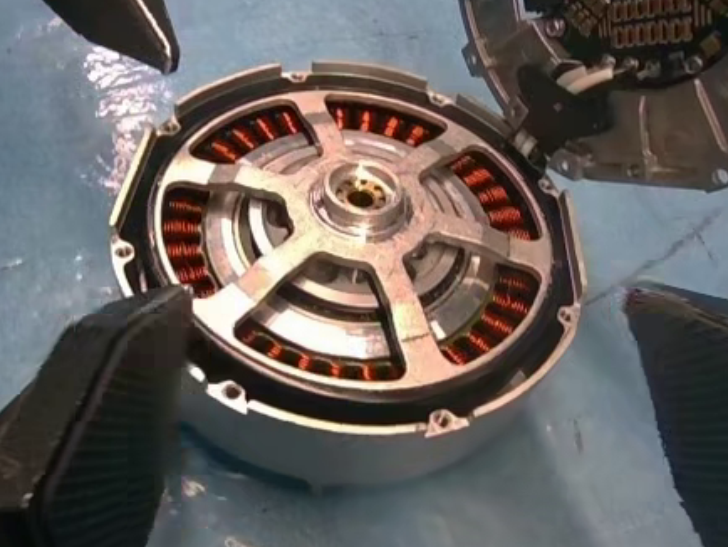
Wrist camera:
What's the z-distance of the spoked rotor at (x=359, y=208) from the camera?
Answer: About 0.133 meters.
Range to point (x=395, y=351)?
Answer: About 0.122 meters.
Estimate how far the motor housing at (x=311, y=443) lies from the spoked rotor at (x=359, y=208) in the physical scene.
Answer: About 0.046 meters.
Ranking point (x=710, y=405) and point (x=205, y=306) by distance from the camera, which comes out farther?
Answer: Point (x=205, y=306).
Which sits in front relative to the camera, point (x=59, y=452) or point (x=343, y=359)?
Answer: Point (x=59, y=452).
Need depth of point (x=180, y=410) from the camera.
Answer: About 0.126 meters.
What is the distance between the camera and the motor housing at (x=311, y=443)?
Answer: About 0.115 meters.
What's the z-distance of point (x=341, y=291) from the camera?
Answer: About 0.127 meters.
